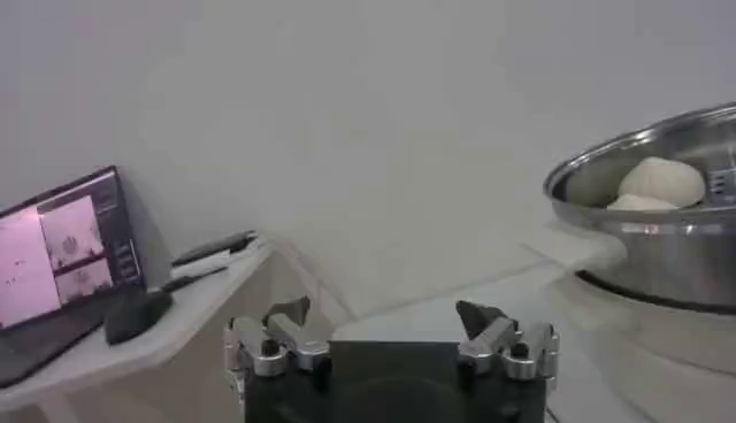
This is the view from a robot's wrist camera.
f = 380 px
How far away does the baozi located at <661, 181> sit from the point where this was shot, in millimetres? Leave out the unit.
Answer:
387
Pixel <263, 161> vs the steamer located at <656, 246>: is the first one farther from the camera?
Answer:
Yes.
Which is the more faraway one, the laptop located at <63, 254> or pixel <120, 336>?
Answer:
laptop located at <63, 254>
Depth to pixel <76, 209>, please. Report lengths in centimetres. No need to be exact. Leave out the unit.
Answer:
74
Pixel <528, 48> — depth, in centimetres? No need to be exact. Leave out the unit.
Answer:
59
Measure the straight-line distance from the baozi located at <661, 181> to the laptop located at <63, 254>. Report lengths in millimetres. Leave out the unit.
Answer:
979
